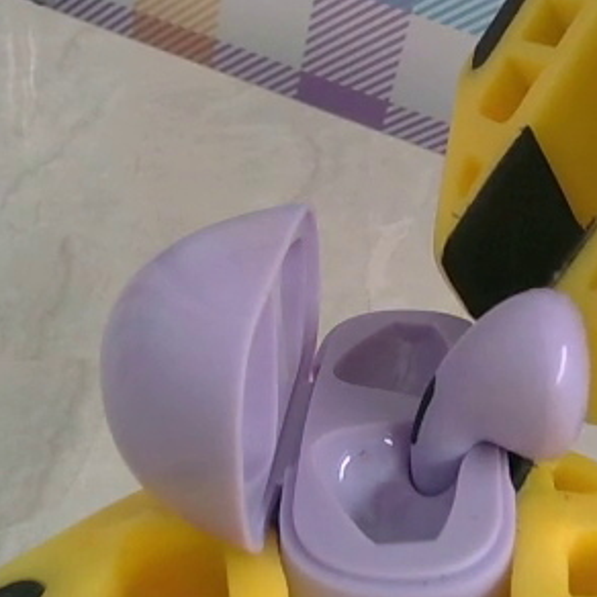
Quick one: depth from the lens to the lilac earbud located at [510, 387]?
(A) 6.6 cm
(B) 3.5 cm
(A)
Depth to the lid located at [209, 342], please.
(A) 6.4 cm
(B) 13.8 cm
(A)
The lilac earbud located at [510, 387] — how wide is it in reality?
1.1 cm
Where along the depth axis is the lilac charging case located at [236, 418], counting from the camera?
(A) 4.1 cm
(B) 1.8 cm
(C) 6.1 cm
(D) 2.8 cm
(C)
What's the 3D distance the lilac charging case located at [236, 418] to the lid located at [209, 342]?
0.6 cm
